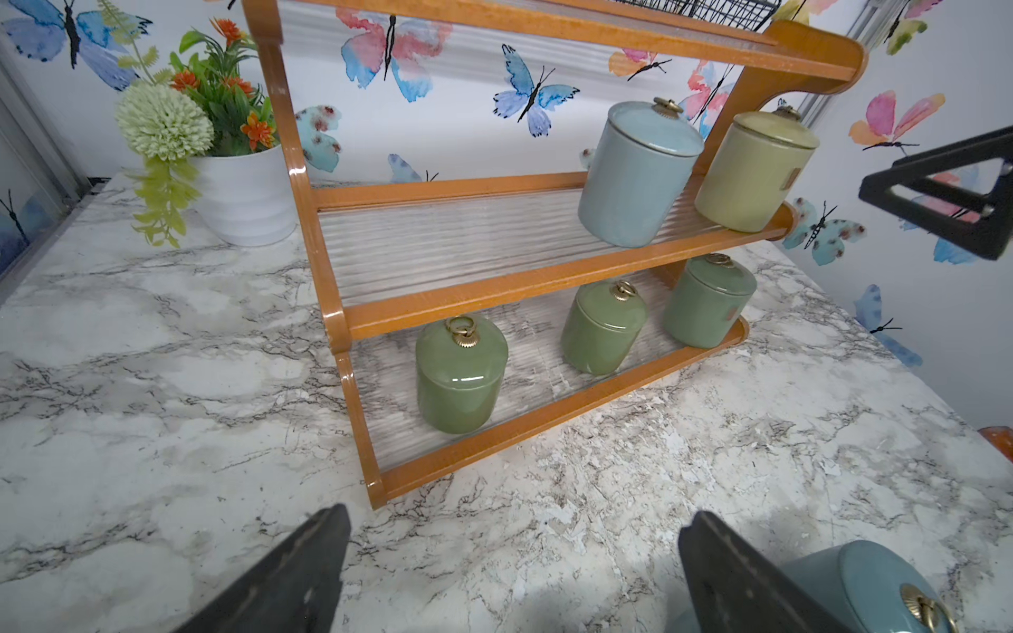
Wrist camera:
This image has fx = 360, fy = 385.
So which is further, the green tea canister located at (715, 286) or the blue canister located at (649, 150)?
the green tea canister

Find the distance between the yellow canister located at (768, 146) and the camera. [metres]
0.320 metres

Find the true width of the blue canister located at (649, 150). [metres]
0.075 metres

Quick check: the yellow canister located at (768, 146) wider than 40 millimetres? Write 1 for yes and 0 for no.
1

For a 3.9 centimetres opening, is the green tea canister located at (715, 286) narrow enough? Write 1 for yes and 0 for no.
0

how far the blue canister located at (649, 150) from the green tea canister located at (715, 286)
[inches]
7.8 inches

